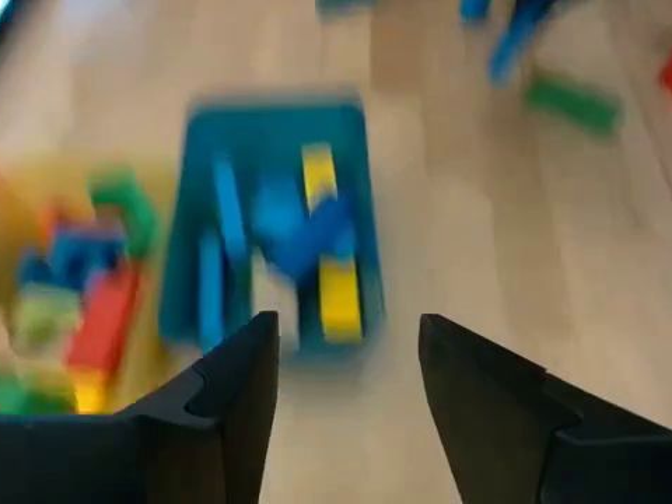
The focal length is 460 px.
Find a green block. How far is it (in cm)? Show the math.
Position in the image: (555, 95)
Opposite edges: (567, 118), (579, 84)
Apparent size = √((579 - 567)² + (118 - 84)²) = 36 px
Physical size ≈ 2.8 cm
Depth = focal length · physical size / apparent size = 460 · 2.8 / 36 = 35.8 cm
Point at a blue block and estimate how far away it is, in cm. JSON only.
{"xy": [226, 182], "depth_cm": 32.7}
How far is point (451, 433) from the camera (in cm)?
8.7
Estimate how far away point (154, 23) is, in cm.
49.0
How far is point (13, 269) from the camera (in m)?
0.317
